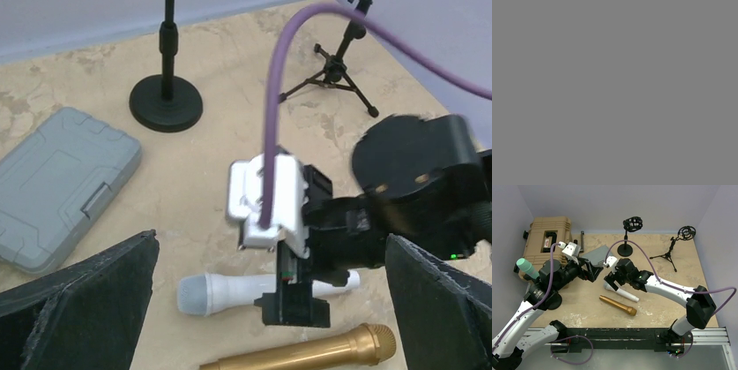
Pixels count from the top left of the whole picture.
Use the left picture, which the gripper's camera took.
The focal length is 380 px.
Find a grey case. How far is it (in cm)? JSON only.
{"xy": [46, 186], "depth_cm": 42.5}
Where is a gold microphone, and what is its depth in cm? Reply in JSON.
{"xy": [301, 357], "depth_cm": 42.6}
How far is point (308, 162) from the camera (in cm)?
61.7
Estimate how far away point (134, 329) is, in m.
0.12
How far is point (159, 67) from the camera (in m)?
0.63
